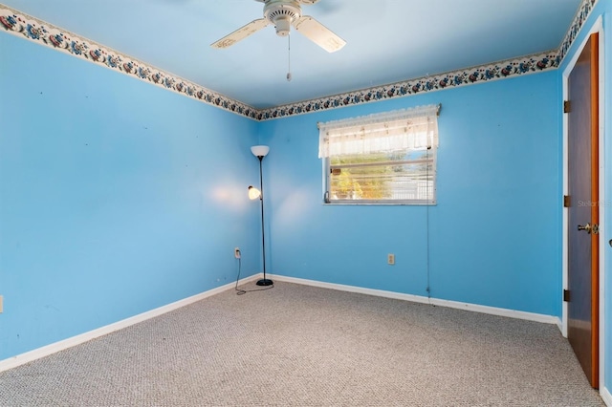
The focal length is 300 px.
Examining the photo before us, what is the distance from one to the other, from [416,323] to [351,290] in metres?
1.02

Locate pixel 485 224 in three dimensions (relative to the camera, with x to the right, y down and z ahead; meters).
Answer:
(1.68, 0.19, 2.83)

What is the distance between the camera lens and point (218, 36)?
2266 millimetres

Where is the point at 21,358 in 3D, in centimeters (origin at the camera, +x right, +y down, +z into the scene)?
(-188, 103, 200)

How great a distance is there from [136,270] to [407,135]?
2.92 metres

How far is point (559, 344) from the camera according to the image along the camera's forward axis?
219cm

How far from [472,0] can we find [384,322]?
2444 millimetres

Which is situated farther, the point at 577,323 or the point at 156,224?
the point at 156,224

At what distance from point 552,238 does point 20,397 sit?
3867 millimetres

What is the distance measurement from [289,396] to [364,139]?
2.62 metres

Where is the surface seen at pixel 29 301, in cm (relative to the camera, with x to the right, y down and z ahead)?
(-187, 66, 204)

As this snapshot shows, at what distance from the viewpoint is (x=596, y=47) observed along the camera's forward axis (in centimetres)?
164

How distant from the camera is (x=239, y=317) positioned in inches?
109

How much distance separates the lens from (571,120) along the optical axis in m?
2.19

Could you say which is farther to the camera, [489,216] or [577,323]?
[489,216]

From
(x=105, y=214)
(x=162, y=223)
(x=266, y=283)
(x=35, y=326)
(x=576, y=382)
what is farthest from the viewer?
(x=266, y=283)

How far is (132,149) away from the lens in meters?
2.66

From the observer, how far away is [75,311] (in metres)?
2.27

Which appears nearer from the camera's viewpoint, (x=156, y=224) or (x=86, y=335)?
(x=86, y=335)

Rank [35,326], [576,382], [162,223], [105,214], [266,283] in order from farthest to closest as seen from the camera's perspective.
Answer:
[266,283], [162,223], [105,214], [35,326], [576,382]

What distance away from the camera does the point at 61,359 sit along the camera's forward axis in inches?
81.0

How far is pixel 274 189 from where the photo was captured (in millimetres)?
4059

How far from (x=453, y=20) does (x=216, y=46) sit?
1603 mm
